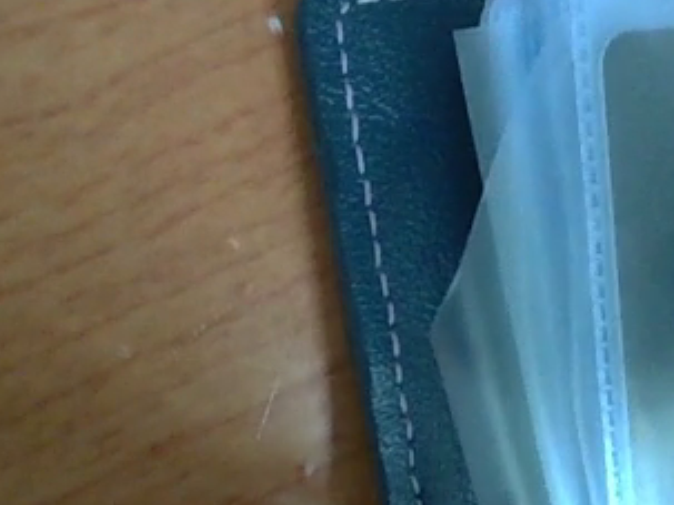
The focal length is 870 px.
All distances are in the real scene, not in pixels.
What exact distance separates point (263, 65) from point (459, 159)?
0.067 feet

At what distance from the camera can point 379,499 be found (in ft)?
0.30

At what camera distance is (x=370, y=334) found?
0.283 feet

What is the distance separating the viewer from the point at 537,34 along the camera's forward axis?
0.08 m

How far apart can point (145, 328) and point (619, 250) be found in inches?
1.73

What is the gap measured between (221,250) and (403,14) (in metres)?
0.03

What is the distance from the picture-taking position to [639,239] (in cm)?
7.9

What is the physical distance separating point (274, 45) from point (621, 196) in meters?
0.04

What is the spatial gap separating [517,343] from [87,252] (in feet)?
0.13

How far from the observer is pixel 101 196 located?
0.08 meters

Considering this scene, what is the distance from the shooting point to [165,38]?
0.264 ft

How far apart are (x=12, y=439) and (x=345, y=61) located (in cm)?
4.5

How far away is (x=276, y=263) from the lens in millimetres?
85

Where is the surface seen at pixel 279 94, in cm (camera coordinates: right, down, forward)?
(-0.5, -1.5, 8.4)

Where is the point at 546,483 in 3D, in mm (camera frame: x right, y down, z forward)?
(20, 23, 82)

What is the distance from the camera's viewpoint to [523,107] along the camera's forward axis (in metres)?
0.08

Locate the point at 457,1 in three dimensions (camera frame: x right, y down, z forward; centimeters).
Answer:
(1.2, -2.4, 8.6)

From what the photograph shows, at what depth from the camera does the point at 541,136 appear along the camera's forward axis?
3.03 inches
